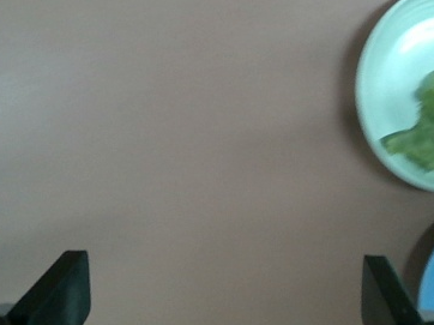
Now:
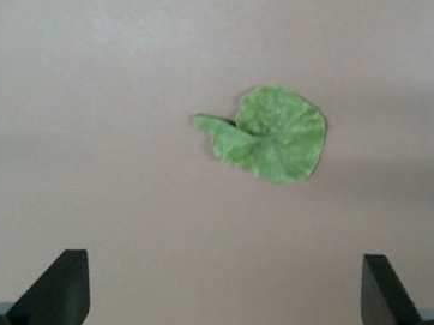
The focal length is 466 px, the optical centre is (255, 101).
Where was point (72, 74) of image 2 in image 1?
out of view
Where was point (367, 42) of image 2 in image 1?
[55, 53]
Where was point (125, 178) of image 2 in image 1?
out of view
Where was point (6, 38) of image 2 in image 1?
out of view
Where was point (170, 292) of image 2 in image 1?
out of view
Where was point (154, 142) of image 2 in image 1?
out of view
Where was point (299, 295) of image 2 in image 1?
out of view
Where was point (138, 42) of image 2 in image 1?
out of view
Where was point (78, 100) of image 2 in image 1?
out of view
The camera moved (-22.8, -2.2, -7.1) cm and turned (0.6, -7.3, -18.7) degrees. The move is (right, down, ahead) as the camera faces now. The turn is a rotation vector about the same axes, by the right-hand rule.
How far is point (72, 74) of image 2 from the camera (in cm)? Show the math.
In image 1: out of view, so can't triangulate
Depth ≈ 52.7 cm
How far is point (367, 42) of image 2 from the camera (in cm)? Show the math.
In image 1: (55, 53)
Lens distortion: small
Without the rotation = (55, 53) rotated by (-0.6, 7.3, 18.7) degrees = (145, 10)
Shift in x = 145 − 367 = -222 px
Pixels from centre = 145 − 255 = -110 px
Depth = (focal length × move right − pixels from centre × move ahead) / shift = (466 × (-22.8) − (-110) × (-7.1)) / (-222) = (-10624.8 − 781) / (-222) = -11405.8 / (-222) = 51.4 cm
